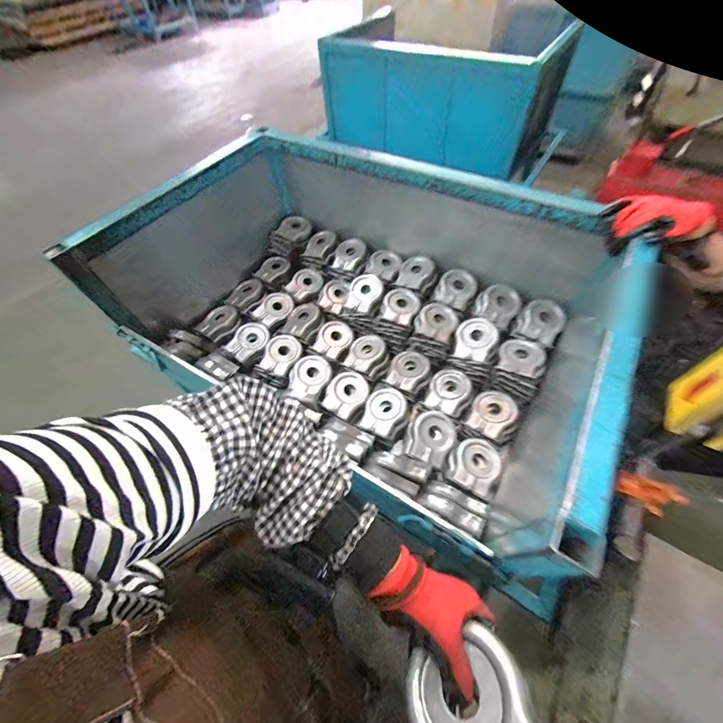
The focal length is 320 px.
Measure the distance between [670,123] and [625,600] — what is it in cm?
194.1

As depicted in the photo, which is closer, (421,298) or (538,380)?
(538,380)

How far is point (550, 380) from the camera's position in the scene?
2.431ft

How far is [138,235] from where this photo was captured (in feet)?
2.451

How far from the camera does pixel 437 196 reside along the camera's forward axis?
0.788 metres

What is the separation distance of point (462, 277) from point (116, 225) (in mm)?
822

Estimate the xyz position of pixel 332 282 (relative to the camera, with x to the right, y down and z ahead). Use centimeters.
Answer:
(-9.0, -24.4, 99.1)

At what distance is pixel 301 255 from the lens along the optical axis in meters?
1.044

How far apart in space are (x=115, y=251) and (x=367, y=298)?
0.609 meters

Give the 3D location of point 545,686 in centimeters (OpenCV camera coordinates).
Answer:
(28.9, 51.2, 50.5)

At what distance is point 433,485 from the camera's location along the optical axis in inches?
25.51

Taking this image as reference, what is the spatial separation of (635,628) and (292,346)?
2.619ft

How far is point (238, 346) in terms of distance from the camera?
0.892 meters

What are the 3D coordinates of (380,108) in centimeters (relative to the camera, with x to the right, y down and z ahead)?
(9.2, -119.6, 151.8)

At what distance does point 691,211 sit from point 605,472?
0.539 metres

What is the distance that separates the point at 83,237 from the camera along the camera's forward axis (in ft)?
2.147

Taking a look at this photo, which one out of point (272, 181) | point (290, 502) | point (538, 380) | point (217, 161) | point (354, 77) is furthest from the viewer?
point (354, 77)

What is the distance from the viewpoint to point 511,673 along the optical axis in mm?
260

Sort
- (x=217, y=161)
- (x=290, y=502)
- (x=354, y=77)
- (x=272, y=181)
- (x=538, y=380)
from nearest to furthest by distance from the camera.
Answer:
(x=290, y=502) < (x=538, y=380) < (x=217, y=161) < (x=272, y=181) < (x=354, y=77)

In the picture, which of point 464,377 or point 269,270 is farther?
point 269,270

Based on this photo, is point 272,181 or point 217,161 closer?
point 217,161

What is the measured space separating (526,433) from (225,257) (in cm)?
100.1

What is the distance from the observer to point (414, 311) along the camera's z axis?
2.801 feet
